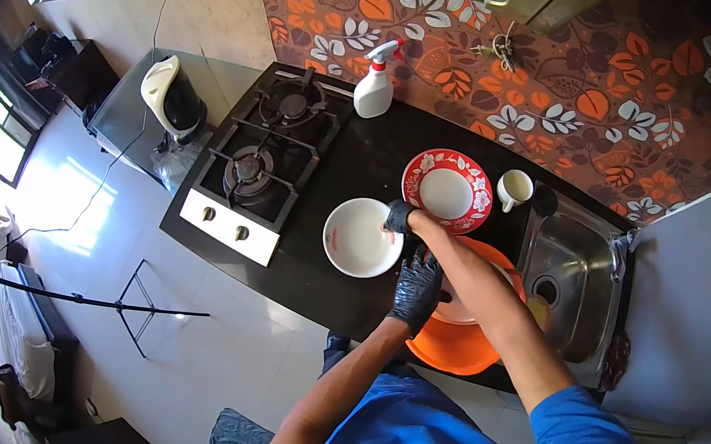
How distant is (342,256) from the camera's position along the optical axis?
615 millimetres

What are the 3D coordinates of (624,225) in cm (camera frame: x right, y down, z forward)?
(89.5, 1.4, 68.2)

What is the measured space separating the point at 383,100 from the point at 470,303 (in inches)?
22.06

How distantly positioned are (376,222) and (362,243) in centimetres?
5.2

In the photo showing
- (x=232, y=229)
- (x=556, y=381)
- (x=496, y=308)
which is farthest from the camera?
(x=232, y=229)

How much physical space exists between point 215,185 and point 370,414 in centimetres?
61.5

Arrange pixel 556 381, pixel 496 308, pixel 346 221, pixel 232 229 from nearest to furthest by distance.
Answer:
pixel 556 381 → pixel 496 308 → pixel 346 221 → pixel 232 229

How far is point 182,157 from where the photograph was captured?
1374mm

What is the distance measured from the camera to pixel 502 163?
2.587 ft

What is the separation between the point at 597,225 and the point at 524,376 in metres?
0.662

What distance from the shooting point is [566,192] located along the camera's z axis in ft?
2.351

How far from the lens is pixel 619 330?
54.5 cm

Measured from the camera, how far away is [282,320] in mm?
1413

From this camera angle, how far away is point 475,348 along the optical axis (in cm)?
53.6

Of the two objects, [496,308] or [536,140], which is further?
[536,140]

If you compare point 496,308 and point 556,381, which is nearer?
point 556,381

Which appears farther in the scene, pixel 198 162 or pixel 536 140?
pixel 198 162

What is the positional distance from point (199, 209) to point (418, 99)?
645mm

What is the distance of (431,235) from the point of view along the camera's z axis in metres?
0.461

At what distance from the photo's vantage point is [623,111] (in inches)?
15.92

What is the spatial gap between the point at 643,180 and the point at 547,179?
12.27 inches

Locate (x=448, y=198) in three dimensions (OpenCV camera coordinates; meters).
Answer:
(0.214, -0.055, 0.659)

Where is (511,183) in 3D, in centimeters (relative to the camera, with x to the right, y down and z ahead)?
(37.0, -9.4, 63.0)
